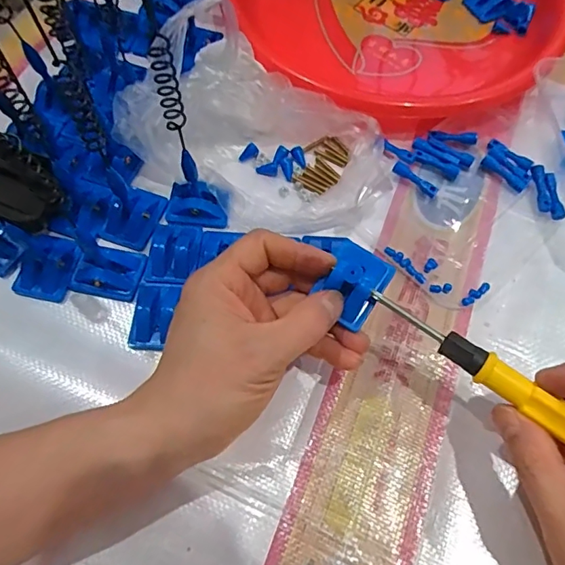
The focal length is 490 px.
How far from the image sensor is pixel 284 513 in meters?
0.274

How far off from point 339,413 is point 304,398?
0.075ft

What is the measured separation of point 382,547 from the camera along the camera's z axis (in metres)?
0.266

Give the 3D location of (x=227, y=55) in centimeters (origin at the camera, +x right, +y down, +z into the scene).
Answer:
(-4.1, -17.0, 36.1)

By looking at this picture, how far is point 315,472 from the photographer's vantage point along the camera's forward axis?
0.282 metres

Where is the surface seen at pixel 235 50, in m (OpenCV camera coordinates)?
(-0.035, -0.174, 0.360)

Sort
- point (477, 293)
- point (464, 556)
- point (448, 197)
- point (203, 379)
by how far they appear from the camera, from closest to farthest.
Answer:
point (203, 379) < point (464, 556) < point (477, 293) < point (448, 197)

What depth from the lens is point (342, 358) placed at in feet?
0.878

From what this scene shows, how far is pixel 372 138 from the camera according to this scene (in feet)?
1.190

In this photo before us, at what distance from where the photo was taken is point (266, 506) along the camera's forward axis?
0.277 metres

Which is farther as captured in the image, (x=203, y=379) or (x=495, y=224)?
(x=495, y=224)

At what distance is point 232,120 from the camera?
375mm

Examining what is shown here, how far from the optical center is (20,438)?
24.3cm

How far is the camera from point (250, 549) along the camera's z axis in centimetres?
27.0

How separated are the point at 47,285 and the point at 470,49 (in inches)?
15.52

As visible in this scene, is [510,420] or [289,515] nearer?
[510,420]

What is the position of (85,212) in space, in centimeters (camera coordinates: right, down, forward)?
(-13.4, -4.8, 33.7)

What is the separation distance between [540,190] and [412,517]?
9.61 inches

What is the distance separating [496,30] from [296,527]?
0.436 meters

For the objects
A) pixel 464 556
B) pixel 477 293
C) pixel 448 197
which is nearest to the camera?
pixel 464 556

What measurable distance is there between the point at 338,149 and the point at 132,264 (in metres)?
0.177

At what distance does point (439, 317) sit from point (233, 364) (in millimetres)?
153

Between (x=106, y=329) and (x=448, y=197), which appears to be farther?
(x=448, y=197)
